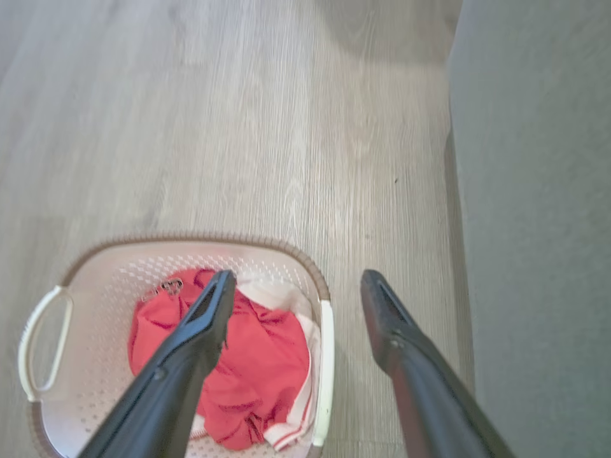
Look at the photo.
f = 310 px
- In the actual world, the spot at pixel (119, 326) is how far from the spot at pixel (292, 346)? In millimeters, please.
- 226 millimeters
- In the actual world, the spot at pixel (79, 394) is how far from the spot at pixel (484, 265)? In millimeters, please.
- 434 millimeters
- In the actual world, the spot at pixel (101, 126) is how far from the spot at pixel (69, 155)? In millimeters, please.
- 85 millimeters
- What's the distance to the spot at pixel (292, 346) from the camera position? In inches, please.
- 14.2 inches
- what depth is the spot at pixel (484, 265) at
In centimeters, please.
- 27.7 centimeters
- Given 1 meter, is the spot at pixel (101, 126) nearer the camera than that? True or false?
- True
